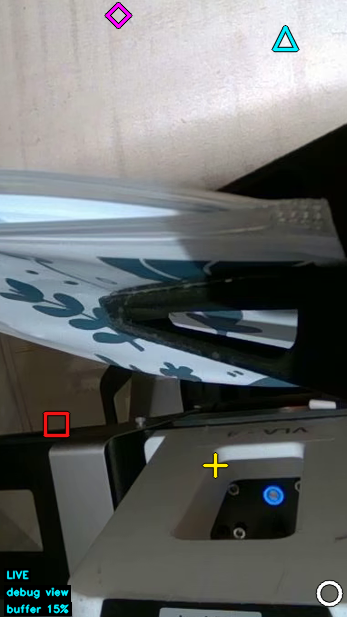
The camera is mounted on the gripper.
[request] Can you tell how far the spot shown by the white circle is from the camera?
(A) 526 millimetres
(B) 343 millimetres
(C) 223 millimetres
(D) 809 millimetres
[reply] C
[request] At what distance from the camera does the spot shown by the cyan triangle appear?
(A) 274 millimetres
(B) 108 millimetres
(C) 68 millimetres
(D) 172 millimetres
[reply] A
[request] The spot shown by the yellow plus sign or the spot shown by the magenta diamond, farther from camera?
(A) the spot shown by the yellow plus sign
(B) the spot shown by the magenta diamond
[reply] A
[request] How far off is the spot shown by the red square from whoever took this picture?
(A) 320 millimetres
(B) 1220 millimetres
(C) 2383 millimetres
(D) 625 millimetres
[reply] B
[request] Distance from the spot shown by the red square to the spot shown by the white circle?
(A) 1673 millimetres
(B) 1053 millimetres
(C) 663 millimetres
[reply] B
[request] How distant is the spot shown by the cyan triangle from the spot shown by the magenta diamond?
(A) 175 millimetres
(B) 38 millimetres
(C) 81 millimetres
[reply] C
